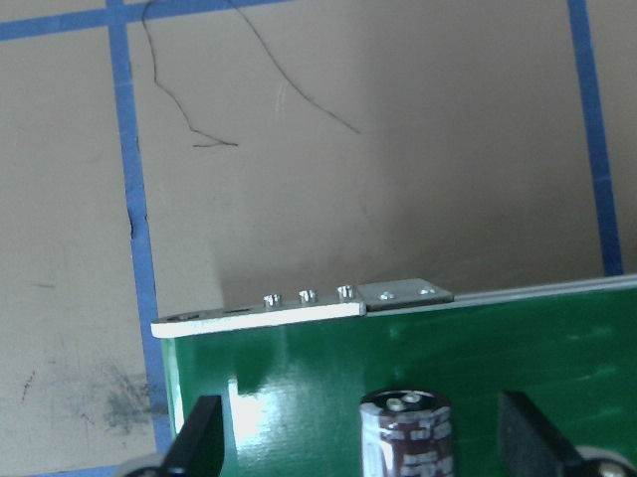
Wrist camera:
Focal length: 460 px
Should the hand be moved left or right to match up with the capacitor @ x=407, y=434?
right
